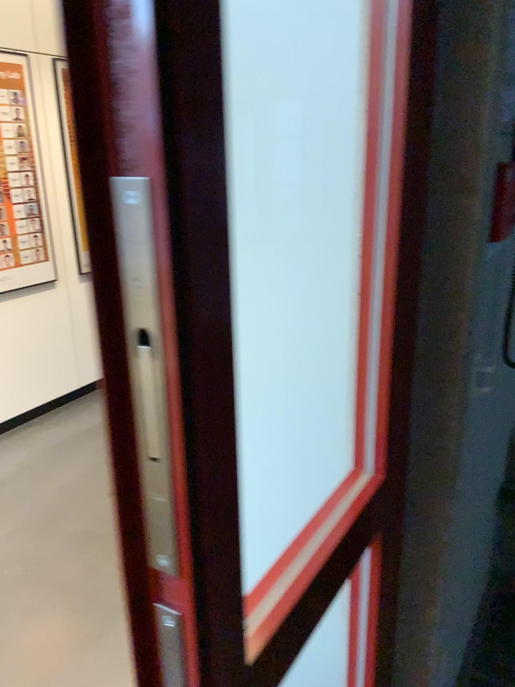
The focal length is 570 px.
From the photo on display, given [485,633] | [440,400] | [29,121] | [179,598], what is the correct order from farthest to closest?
[29,121] > [485,633] > [440,400] > [179,598]

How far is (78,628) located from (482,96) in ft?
6.68

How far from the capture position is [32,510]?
270 centimetres

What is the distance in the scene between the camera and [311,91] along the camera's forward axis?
1111 millimetres

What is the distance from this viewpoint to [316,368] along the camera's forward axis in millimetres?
1279

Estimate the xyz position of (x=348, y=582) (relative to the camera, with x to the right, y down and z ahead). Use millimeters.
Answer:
(163, 434, 1005)

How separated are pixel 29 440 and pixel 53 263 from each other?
3.60 ft

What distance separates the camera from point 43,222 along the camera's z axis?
348 cm

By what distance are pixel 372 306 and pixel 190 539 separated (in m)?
0.49

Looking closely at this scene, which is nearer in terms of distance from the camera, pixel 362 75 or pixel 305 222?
pixel 362 75

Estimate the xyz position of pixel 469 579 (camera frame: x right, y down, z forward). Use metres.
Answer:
(0.61, 0.70, 1.65)

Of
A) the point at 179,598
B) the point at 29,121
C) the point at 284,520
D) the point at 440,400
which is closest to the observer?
the point at 179,598

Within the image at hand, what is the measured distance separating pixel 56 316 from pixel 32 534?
1.52m

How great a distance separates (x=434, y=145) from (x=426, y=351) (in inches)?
12.9

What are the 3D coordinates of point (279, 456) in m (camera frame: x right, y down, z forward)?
(0.05, 0.28, 1.32)

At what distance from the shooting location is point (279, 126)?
3.81 feet

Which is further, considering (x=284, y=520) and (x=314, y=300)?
(x=284, y=520)

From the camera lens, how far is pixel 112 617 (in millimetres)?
2020

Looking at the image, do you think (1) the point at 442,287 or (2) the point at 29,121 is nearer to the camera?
(1) the point at 442,287

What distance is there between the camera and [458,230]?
0.89 m

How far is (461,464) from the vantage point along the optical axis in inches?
40.8

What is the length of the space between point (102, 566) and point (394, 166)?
2075 mm

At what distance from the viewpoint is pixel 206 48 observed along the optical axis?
400 millimetres
